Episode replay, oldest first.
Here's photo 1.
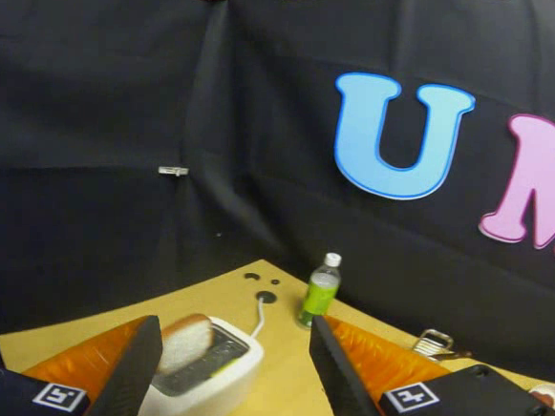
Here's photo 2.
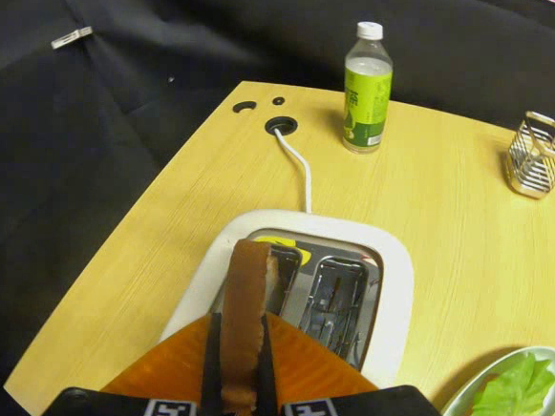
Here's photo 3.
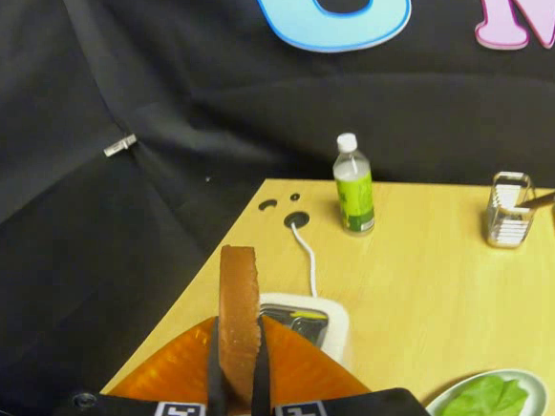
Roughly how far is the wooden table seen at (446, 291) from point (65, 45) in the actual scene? My estimate is 40.7 inches.
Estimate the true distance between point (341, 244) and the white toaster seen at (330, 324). Somewhere around 12.0 inches.
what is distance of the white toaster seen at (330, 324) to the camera Looks like 10.4 inches.
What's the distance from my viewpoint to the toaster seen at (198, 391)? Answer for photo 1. 10.9 inches or so.
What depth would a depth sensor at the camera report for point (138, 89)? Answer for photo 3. Close to 28.1 inches.
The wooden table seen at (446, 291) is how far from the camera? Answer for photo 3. The camera is 16.2 inches from the wooden table seen at (446, 291).
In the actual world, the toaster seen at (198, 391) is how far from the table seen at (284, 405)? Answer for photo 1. That's roughly 9.1 inches.
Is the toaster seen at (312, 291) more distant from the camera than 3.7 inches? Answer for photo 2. yes
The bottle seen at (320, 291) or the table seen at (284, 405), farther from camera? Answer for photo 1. The bottle is deeper.
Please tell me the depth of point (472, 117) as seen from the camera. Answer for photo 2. It's roughly 20.0 inches from the lens.
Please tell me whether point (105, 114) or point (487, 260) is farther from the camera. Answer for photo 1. Point (105, 114) is the farther one.
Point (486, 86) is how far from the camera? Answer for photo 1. Point (486, 86) sits about 20.2 inches away.
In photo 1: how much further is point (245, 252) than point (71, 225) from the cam Something like 10.9 inches.
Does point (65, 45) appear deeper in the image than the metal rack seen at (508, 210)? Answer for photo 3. yes
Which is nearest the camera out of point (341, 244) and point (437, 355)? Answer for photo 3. It looks like point (437, 355) is nearer.
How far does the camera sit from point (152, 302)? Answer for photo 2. It's about 12.5 inches away.
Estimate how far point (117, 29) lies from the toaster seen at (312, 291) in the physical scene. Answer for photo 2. Looks like 28.6 inches.
